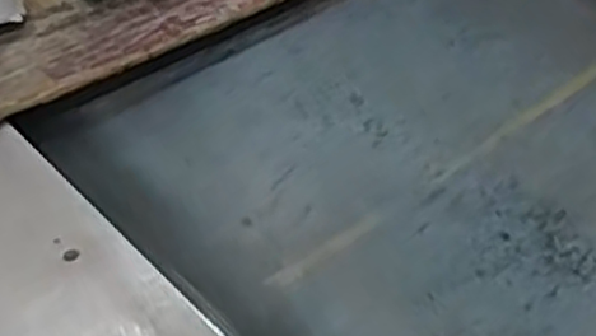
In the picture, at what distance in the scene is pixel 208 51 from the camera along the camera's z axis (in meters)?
1.016

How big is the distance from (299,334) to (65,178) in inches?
10.91

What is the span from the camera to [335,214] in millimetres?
820

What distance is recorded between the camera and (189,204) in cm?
82.7

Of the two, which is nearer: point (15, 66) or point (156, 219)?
point (156, 219)

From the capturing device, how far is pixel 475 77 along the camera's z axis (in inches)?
39.22

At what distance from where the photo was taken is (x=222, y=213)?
32.25 inches

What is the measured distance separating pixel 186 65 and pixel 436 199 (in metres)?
0.341

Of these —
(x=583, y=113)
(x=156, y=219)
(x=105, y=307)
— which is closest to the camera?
(x=105, y=307)

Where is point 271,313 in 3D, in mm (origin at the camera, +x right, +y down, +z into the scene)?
(-21, 120, 734)

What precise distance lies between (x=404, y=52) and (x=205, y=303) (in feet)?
1.423

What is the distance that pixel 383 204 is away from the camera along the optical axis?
828 mm

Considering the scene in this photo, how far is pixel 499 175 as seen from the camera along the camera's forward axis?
85.8 centimetres

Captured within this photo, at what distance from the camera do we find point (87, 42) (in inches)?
38.10

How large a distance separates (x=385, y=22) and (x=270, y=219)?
0.363 m

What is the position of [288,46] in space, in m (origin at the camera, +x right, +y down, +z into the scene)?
(-0.011, -0.144, 1.029)

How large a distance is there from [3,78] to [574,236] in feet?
1.949

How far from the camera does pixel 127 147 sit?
88.1cm

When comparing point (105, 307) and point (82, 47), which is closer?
point (105, 307)

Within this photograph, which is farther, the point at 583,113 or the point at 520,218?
the point at 583,113

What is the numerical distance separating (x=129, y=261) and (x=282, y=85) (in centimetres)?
30.1

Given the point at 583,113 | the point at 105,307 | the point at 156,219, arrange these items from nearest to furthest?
the point at 105,307 < the point at 156,219 < the point at 583,113

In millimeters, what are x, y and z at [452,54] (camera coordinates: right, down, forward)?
(186, -137, 1034)
